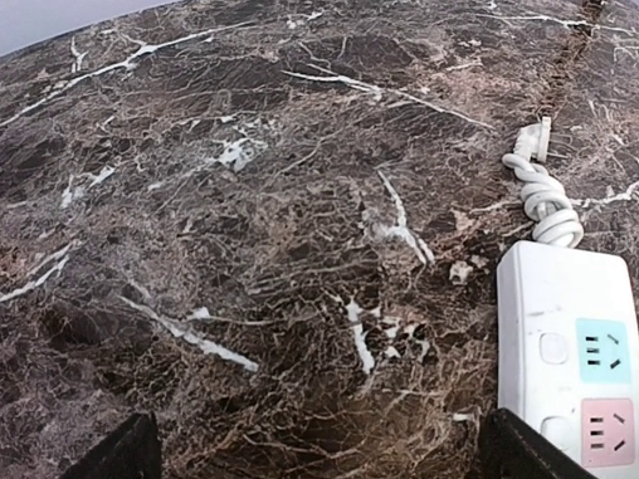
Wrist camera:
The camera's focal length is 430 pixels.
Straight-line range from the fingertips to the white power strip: 14.6 centimeters.
